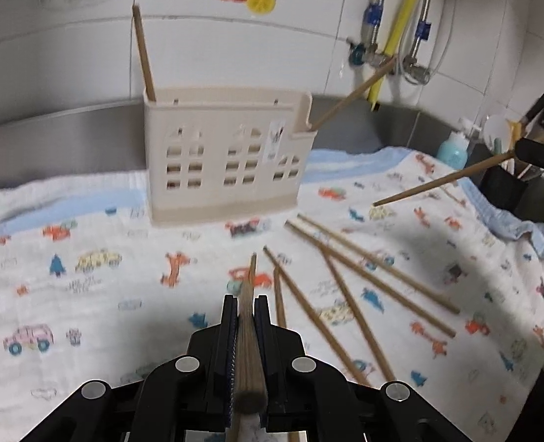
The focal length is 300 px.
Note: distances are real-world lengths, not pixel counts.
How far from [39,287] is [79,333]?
7.2 centimetres

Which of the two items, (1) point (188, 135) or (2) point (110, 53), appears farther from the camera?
(2) point (110, 53)

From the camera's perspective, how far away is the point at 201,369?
7.0 cm

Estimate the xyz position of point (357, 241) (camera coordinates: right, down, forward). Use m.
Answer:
(0.108, 0.026, 0.373)

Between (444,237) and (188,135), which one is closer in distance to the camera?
(188,135)

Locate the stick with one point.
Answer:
(456, 178)

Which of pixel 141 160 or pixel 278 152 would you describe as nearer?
pixel 278 152

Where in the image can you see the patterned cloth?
(21,294)

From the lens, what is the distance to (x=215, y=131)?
0.281m

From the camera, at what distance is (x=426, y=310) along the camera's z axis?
0.301 m

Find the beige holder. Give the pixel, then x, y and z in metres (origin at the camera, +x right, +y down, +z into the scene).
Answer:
(226,155), at (-0.046, -0.067, 0.306)

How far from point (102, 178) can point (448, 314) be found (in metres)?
0.458

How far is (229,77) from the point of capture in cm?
40.5

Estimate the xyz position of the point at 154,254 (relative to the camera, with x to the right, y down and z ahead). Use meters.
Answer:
(-0.119, 0.034, 0.293)

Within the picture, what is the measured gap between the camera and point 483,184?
55.4cm

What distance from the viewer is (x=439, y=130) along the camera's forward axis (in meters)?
0.618

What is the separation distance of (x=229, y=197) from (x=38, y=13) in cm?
33.2

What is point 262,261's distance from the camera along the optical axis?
316 millimetres

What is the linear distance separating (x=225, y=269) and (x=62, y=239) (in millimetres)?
187

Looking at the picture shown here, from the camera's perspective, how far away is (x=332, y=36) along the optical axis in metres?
0.445
